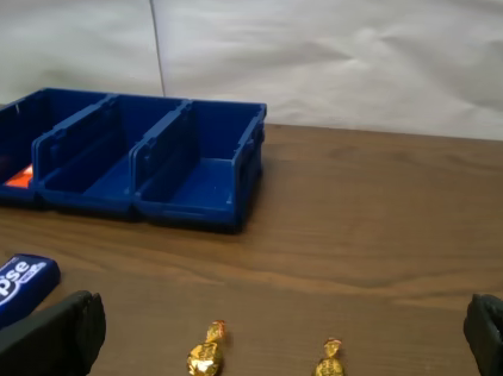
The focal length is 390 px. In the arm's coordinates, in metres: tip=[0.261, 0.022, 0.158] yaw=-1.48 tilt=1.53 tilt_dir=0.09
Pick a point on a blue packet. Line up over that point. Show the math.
Blue packet: at (8, 295)
Going straight down, the gripper lands: below the picture
Gap right in the picture ≈ -0.203 m
Gap up in the picture ≈ 0.123 m
Picture right, in the arm's axes = (cos(yaw), sin(yaw)) = (cos(-1.48), sin(-1.48)) = (0.091, -0.996)
Picture up, in the arm's axes = (-sin(yaw), cos(yaw)) = (0.996, 0.091)
Move = gap right × picture right + gap up × picture up = -0.203 × (0.091, -0.996) + 0.123 × (0.996, 0.091) = (0.104, 0.213) m
New position = tip + move = (0.261, 0.022) + (0.104, 0.213) = (0.365, 0.235) m
Distance to move = √(0.104² + 0.213²) = 0.237 m
Lined up before moving (within 0.02 m)? 0.237 ≥ 0.02, so no
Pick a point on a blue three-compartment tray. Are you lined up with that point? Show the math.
Blue three-compartment tray: at (154, 156)
Going straight down, the gripper lands: below the picture
Gap right in the picture ≈ -0.139 m
Gap up in the picture ≈ 0.272 m
Picture right, in the arm's axes = (cos(yaw), sin(yaw)) = (cos(-1.48), sin(-1.48)) = (0.091, -0.996)
Picture up, in the arm's axes = (-sin(yaw), cos(yaw)) = (0.996, 0.091)
Move = gap right × picture right + gap up × picture up = -0.139 × (0.091, -0.996) + 0.272 × (0.996, 0.091) = (0.258, 0.163) m
New position = tip + move = (0.261, 0.022) + (0.258, 0.163) = (0.519, 0.185) m
Distance to move = √(0.258² + 0.163²) = 0.305 m
Lined up (within 0.02 m)? 0.305 ≥ 0.02, so no
